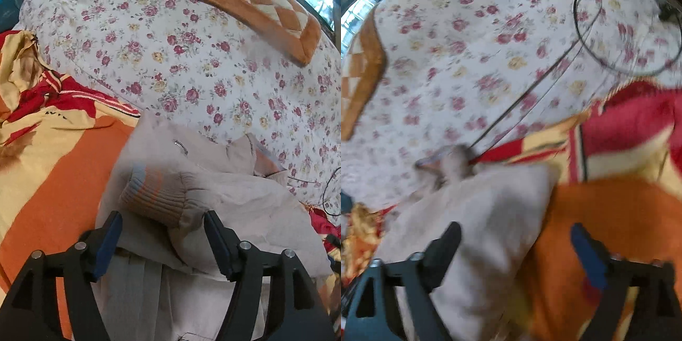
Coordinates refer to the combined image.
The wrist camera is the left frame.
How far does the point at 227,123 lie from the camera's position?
302 mm

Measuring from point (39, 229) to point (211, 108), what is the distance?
32.7 centimetres

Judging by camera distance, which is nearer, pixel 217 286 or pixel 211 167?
pixel 217 286

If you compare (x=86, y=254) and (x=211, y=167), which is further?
(x=211, y=167)

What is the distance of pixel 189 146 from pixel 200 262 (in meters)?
0.183

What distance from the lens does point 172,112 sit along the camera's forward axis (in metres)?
0.300

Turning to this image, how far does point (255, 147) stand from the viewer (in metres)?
0.302

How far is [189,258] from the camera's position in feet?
0.385

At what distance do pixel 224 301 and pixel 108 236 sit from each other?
0.138 meters

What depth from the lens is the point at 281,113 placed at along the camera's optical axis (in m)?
0.301

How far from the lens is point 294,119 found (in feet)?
1.013

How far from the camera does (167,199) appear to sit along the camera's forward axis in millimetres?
119

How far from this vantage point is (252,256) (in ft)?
0.210

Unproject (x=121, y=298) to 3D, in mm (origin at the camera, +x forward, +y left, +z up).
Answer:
(89, 35, -96)

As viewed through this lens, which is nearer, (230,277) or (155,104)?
(230,277)

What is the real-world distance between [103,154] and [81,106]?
124mm

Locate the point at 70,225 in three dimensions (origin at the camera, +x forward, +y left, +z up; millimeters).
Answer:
(129, 97, -54)
